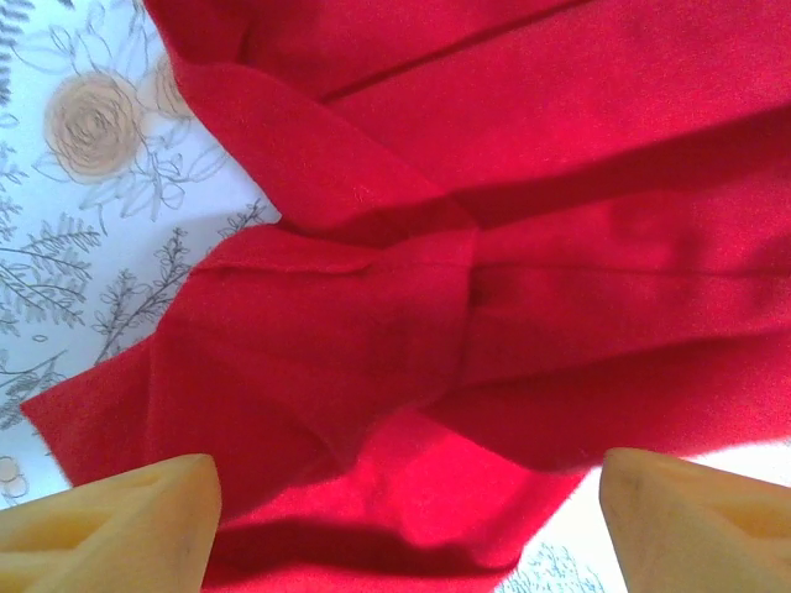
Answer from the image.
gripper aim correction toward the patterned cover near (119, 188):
10.8 centimeters left, then 3.0 centimeters up
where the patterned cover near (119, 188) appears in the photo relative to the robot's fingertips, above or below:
above
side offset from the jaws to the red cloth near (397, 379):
0.3 centimeters left
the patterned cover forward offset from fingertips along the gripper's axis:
10.9 centimeters
